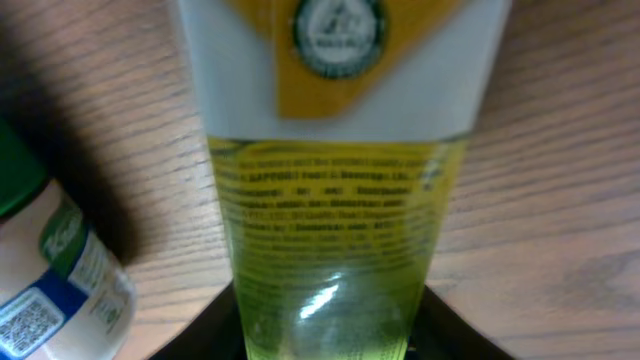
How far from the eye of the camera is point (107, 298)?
108 mm

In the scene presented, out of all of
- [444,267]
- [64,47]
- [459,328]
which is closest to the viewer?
[459,328]

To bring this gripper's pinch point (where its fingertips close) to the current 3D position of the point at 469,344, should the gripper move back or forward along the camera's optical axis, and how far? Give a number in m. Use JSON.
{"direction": "back", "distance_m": 0.039}

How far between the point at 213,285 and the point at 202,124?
80mm

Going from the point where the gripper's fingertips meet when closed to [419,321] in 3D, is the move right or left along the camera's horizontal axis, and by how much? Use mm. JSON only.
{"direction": "right", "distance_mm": 23}

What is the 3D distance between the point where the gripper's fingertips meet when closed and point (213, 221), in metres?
0.055

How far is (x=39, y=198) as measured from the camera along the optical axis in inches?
3.65

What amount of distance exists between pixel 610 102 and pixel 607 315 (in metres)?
0.113

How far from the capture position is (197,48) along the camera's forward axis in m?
0.092

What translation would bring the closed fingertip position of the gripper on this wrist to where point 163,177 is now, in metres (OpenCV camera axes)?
(-0.056, -0.035, 0.023)

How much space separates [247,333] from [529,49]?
108 mm

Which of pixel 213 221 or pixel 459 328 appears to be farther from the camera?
pixel 213 221

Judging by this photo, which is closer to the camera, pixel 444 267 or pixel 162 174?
pixel 162 174

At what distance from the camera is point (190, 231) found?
5.17 inches

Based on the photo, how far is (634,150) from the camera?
0.106 meters

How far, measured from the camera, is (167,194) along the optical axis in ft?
0.399

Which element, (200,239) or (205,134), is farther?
(200,239)

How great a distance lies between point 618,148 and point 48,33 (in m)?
0.180

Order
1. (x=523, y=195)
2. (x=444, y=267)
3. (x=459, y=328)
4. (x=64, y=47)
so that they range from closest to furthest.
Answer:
(x=459, y=328)
(x=64, y=47)
(x=523, y=195)
(x=444, y=267)

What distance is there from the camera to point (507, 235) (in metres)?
0.127

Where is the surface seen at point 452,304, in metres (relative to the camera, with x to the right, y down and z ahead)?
(0.063, 0.059, 0.151)

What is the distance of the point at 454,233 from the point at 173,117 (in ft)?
0.365

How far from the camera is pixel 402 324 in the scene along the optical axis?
78mm

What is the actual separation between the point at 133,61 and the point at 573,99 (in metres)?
0.133

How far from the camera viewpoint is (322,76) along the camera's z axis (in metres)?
0.077

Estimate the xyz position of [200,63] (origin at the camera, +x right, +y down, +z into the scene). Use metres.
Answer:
(-0.034, -0.034, 0.094)

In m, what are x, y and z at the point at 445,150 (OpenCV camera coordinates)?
(0.042, -0.009, 0.107)
